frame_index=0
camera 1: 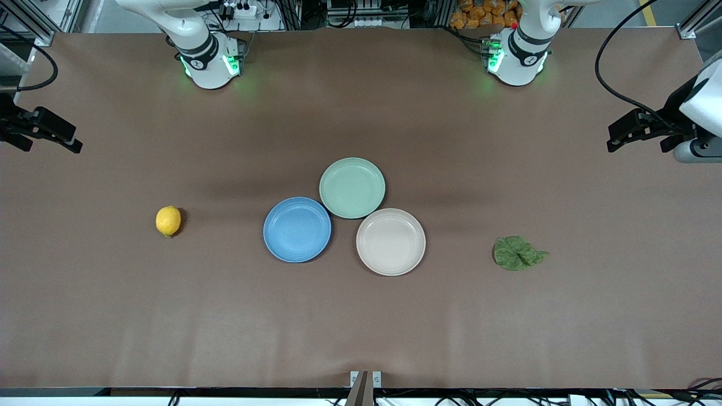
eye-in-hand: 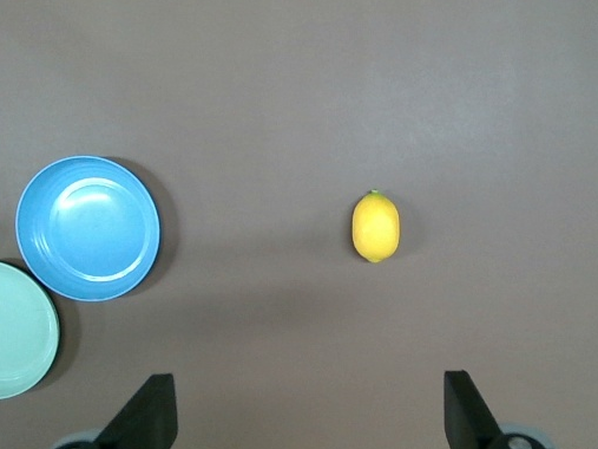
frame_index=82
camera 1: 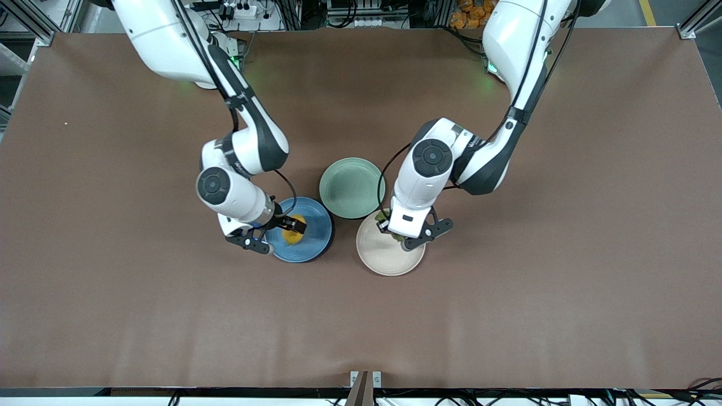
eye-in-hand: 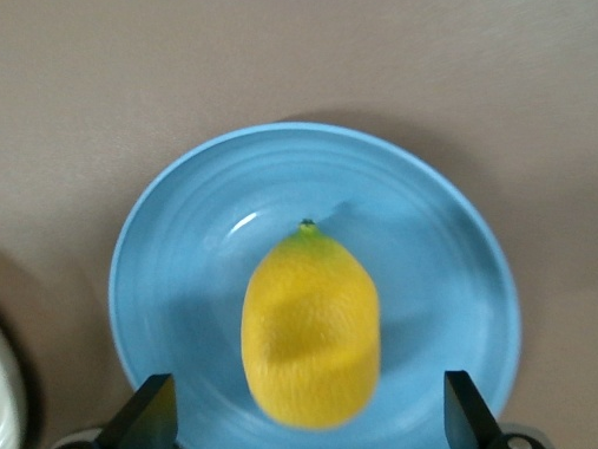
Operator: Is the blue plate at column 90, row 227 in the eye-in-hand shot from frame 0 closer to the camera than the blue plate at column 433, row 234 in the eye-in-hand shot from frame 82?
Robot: No.
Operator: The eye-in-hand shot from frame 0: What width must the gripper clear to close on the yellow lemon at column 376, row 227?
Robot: 6.1 cm.
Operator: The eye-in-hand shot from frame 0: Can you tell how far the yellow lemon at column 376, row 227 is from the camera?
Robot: 56.7 cm.
